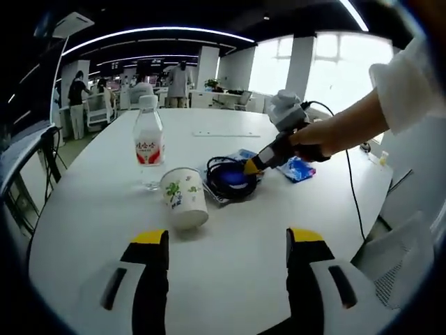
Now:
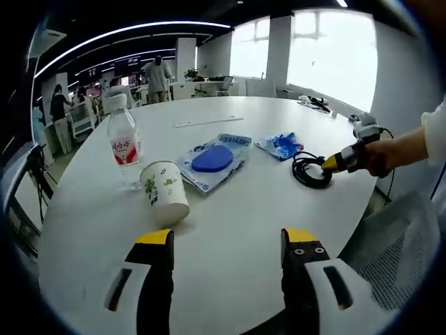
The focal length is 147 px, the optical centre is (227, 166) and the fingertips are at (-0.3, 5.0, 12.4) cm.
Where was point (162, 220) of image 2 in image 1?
[179, 224]
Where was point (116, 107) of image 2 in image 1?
[145, 106]
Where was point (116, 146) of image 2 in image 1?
[140, 145]
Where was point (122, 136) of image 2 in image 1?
[147, 136]
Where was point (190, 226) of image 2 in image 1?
[205, 233]
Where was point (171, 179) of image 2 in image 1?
[196, 187]
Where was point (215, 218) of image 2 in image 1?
[230, 229]
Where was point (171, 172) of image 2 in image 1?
[196, 180]
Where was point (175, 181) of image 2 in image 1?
[199, 189]
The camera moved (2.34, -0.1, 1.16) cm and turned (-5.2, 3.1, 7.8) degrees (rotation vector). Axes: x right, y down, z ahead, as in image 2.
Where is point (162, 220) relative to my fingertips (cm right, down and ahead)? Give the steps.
Match in image 1: (179, 224)
Lens distortion: too large to triangulate
Depth by eye: about 18.4 cm
Right of the camera: about -9.3 cm
Down from the camera: about 7.7 cm
Offset = (right, down, depth) - fingertips = (-9.3, 7.7, 18.4) - (-0.3, 5.0, 12.4) = (-9.0, 2.7, 6.0) cm
Between the fingers? no
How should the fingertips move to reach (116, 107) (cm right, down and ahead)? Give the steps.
Match in image 1: (145, 106)
Lens distortion: too large to triangulate
Depth by eye: about 16.2 cm
Right of the camera: about -17.0 cm
Down from the camera: about -9.0 cm
Offset = (right, down, depth) - fingertips = (-17.0, -9.0, 16.2) - (-0.3, 5.0, 12.4) = (-16.7, -14.0, 3.8) cm
Between the fingers? no
